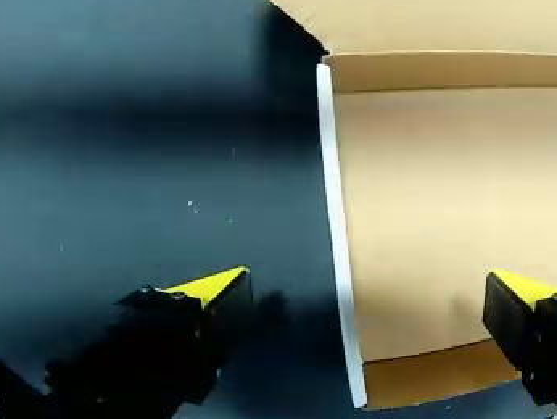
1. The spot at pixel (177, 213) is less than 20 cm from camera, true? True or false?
True.
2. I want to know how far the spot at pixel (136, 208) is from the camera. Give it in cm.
17.2
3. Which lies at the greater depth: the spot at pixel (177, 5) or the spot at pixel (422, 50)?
spot at pixel (177, 5)
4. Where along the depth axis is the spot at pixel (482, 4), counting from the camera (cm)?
8.5
